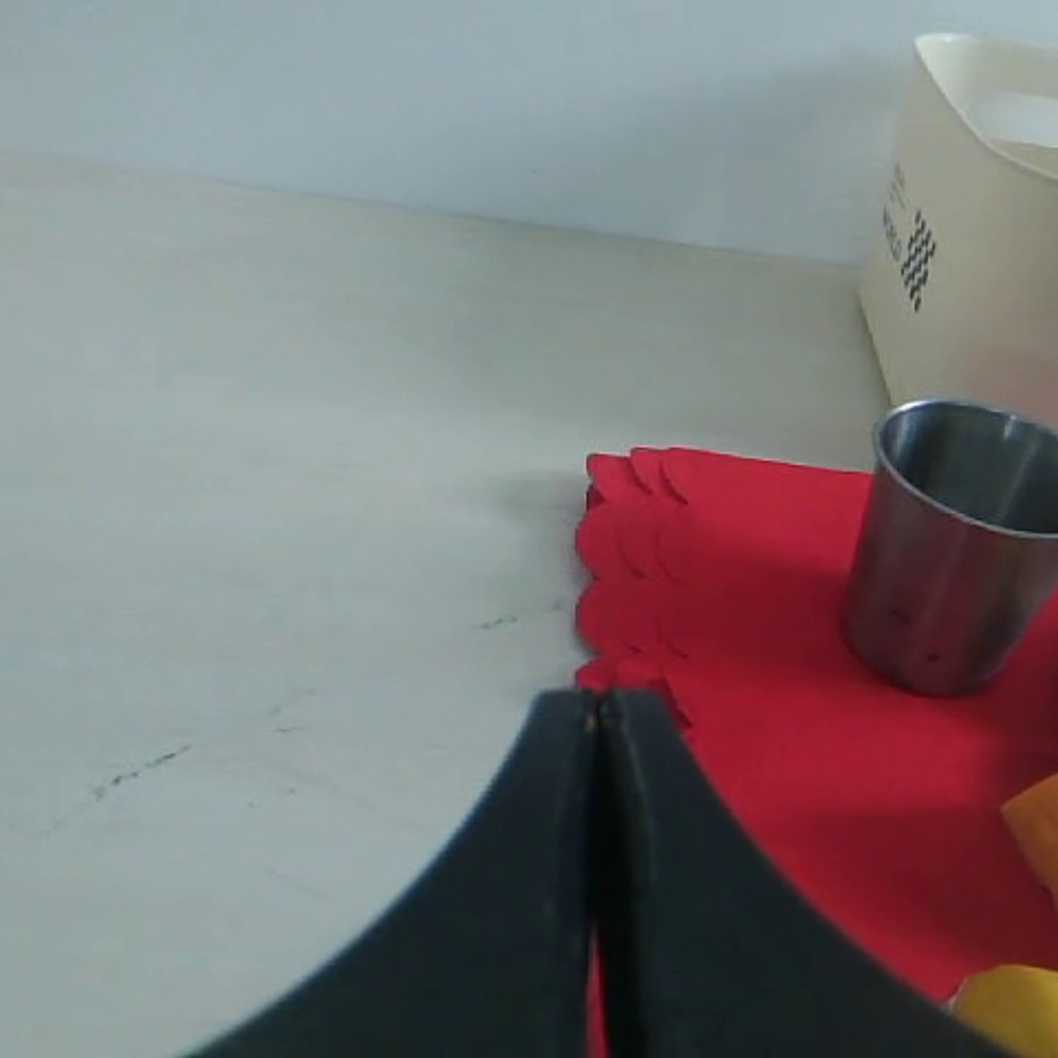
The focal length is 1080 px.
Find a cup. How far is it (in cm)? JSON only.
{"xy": [975, 538], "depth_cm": 31.7}
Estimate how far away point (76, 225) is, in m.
0.582
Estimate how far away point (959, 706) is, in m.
0.356
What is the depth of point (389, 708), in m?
0.334
